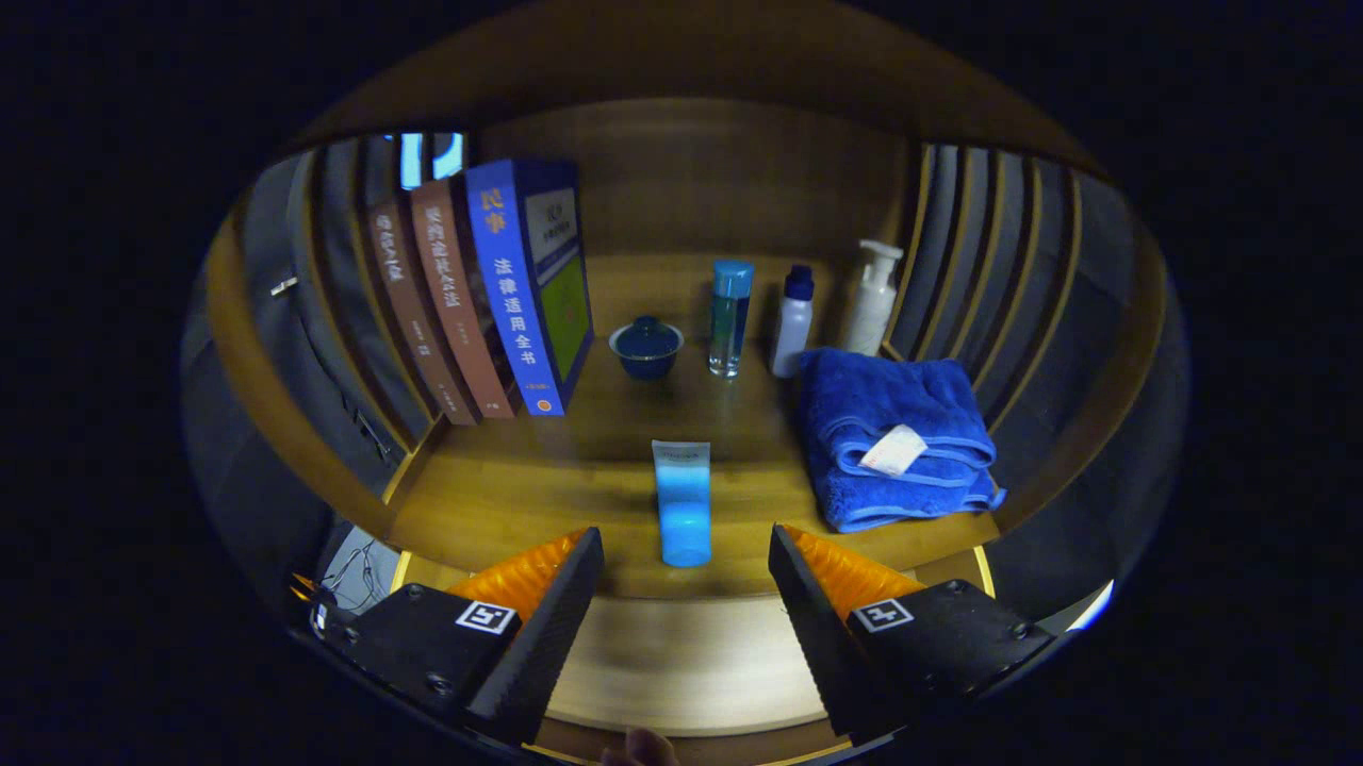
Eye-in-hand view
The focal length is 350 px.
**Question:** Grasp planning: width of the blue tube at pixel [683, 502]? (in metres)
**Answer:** about 0.036 m

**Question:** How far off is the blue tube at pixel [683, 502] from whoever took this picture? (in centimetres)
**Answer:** about 22.1 cm

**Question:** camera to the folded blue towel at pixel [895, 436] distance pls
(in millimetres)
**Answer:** about 208 mm

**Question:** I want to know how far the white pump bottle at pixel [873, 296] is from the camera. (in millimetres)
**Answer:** about 312 mm

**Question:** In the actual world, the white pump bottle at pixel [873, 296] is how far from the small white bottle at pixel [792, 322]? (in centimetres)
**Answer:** about 9.6 cm

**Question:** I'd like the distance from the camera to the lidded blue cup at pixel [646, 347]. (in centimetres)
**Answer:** about 33.5 cm

